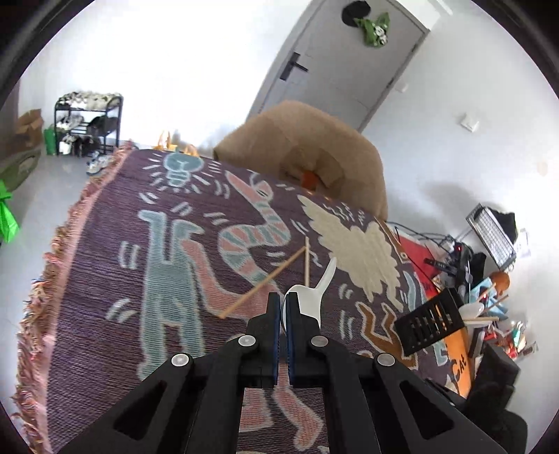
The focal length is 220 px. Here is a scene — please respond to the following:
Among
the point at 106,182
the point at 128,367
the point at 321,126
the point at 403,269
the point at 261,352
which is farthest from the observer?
the point at 321,126

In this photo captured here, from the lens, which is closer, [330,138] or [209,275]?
[209,275]

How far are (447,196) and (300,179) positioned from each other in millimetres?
786

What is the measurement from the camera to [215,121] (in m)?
1.347

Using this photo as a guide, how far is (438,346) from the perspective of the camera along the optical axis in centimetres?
33.7

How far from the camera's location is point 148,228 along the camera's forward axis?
0.240 meters

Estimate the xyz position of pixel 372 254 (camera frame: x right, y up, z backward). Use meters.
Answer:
(0.197, -0.025, -0.437)

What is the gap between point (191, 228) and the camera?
0.900 ft

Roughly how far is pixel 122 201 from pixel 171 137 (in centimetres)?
149.0

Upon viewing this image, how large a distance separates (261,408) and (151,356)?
11.7 centimetres

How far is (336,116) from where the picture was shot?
1423 millimetres

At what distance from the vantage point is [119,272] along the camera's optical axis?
0.186 meters

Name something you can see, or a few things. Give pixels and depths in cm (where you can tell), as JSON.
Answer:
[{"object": "white plastic spoon", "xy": [309, 297], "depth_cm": 14.4}, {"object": "tan padded chair", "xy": [314, 147], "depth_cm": 59.9}, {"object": "grey door", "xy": [342, 59]}, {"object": "black slotted utensil holder", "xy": [428, 323], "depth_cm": 27.1}, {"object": "patterned woven cloth", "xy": [157, 279], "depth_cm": 20.7}]

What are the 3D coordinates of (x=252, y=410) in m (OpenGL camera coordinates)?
(-0.028, -0.163, -0.161)

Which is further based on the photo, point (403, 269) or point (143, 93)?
point (143, 93)

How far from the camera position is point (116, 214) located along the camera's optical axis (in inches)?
8.87

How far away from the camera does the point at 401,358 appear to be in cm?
28.3

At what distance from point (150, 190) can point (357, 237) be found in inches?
16.32
